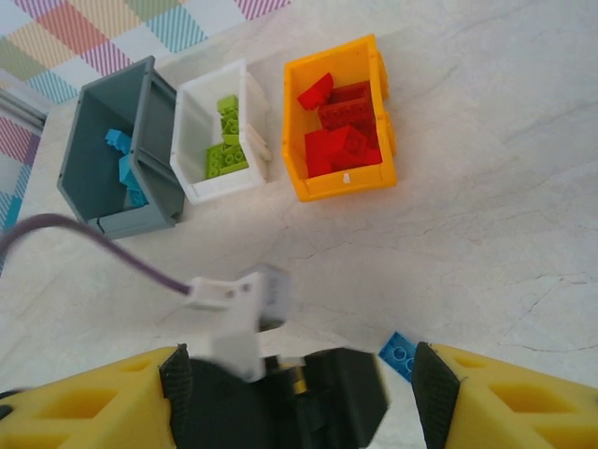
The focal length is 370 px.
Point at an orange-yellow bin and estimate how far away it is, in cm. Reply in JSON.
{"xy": [348, 183], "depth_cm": 42.8}
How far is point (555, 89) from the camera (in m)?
0.40
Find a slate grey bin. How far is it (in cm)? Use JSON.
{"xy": [92, 159], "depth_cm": 58.5}
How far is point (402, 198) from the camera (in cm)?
43.3
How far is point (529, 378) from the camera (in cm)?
7.0
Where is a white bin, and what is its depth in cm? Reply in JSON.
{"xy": [192, 140], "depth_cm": 54.5}
